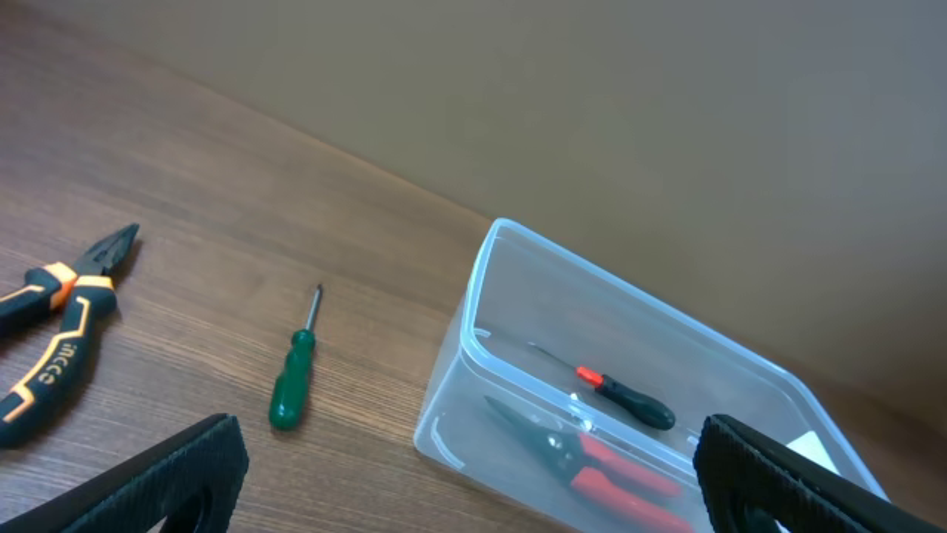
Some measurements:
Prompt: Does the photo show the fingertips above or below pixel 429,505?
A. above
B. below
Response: A.

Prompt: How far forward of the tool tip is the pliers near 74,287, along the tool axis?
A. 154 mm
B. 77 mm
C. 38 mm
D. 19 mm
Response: A.

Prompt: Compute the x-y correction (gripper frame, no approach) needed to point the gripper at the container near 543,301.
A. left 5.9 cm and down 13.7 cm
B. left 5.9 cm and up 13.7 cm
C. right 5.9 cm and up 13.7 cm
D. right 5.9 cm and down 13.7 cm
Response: D.

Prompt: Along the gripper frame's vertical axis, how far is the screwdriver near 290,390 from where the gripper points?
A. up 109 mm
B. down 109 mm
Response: B.

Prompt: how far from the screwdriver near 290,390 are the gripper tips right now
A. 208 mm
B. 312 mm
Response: A.

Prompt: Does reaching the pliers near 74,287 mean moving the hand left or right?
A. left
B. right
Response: A.

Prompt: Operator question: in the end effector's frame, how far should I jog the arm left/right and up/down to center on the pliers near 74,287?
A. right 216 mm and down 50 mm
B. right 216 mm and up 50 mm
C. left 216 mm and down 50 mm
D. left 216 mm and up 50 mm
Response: C.

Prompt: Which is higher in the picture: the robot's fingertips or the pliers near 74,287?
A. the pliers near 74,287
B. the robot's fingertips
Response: A.

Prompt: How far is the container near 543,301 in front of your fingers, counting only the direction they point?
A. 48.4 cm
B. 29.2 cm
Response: B.

